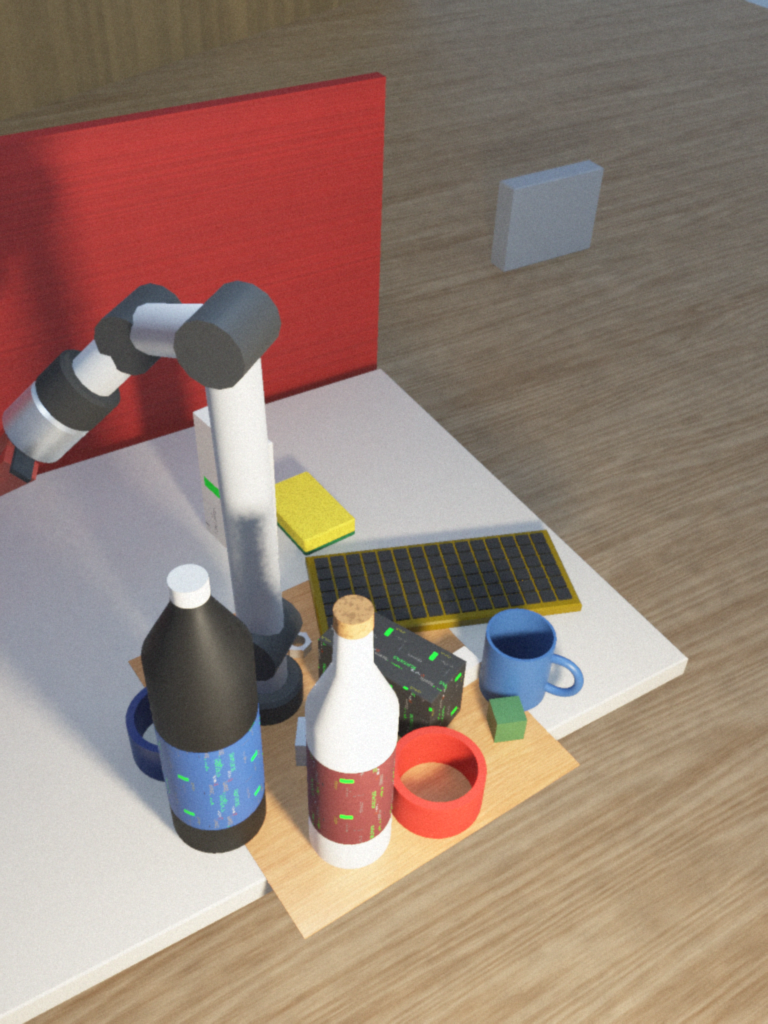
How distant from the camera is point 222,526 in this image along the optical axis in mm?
1200

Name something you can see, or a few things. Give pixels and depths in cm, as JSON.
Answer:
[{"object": "mug", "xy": [523, 674], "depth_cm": 100.8}]

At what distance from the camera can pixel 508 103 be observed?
13.862 ft

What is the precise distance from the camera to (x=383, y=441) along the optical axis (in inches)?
54.76

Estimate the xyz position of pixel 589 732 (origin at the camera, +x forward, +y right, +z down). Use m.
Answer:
(1.822, 0.372, 0.399)

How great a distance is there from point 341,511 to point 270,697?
0.30 meters

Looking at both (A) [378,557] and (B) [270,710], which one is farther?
(A) [378,557]

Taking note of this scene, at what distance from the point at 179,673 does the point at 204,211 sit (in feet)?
2.30

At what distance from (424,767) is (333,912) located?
172mm

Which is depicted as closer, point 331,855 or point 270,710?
point 331,855

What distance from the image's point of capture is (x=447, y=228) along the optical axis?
3.33 meters

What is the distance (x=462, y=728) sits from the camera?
3.382ft

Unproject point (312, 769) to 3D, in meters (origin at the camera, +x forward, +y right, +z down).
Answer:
(0.838, -0.059, 0.214)

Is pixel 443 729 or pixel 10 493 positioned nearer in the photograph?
pixel 443 729

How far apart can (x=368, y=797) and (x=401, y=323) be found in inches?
85.48

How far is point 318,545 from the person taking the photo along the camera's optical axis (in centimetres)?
121.6

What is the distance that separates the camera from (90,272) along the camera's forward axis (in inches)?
47.99

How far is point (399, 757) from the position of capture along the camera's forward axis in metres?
0.95
